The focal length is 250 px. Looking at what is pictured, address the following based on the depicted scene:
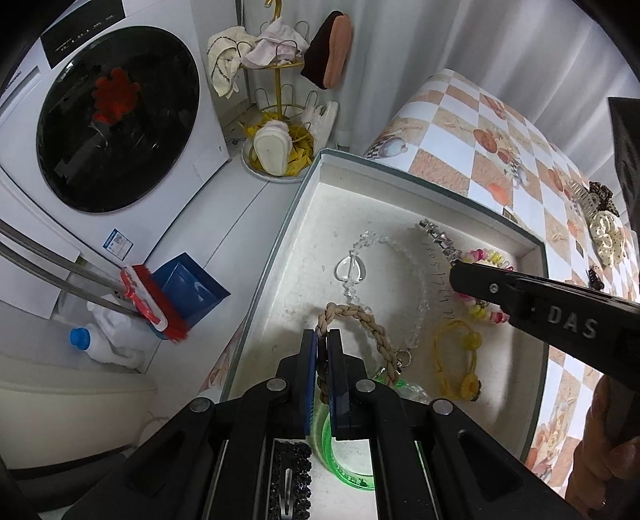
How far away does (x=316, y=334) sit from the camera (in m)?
0.12

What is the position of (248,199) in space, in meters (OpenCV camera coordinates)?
(-0.275, -0.275, 0.857)

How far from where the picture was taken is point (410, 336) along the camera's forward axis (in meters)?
0.15

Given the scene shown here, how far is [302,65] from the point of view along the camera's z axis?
49.6 cm

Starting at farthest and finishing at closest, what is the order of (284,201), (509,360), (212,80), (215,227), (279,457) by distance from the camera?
(284,201) > (215,227) > (212,80) > (509,360) > (279,457)

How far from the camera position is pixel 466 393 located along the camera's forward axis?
0.433ft

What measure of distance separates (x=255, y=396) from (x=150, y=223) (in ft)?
2.68

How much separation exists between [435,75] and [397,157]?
34.4 cm

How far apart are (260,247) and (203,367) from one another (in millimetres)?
433

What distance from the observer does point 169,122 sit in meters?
0.50

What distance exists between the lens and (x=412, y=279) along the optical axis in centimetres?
16.5

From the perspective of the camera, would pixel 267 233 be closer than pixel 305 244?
No

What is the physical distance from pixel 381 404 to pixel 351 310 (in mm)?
71

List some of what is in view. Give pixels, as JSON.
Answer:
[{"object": "tan braided cord bracelet", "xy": [360, 316]}]

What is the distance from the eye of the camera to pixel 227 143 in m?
0.94

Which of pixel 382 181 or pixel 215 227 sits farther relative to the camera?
pixel 215 227

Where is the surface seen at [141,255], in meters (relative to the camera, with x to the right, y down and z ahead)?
(-0.616, -0.062, 0.669)

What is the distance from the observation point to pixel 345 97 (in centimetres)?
71.8
